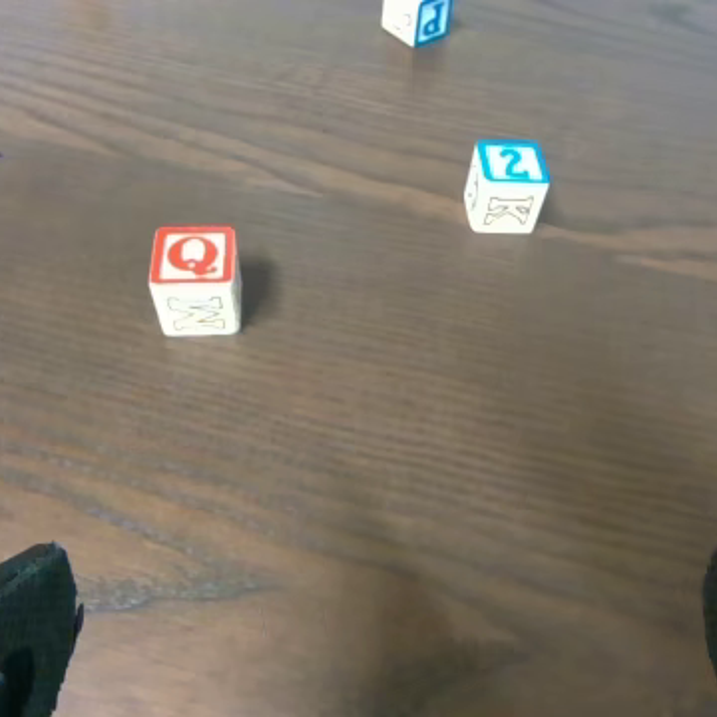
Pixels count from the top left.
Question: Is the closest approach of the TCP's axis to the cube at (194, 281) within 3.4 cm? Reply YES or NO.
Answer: NO

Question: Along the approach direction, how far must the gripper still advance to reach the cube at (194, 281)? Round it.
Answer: 0.15 m

